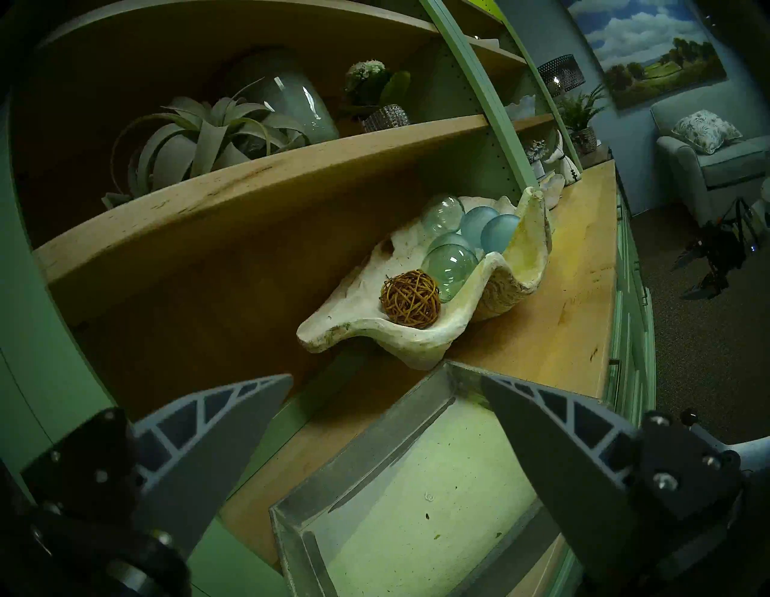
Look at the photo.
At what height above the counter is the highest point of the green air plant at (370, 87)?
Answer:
Approx. 50.2 cm.
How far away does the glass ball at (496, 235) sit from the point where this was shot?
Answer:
Approx. 50.9 cm.
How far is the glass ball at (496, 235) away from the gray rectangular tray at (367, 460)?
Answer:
Approx. 41.4 cm.
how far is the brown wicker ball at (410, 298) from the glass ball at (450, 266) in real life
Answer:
Approx. 13.6 cm.
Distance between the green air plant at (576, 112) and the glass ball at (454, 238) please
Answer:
Approx. 210.0 cm.
